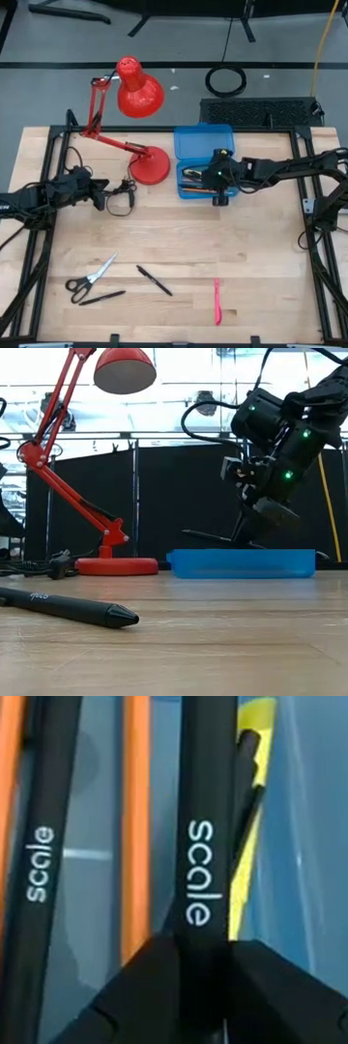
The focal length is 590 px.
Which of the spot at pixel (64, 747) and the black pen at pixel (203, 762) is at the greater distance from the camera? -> the spot at pixel (64, 747)
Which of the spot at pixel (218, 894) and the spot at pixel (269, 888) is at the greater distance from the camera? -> the spot at pixel (269, 888)
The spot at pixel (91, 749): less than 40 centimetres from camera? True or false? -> true
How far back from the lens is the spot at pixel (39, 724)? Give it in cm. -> approximately 14.4 centimetres
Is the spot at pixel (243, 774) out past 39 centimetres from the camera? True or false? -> false
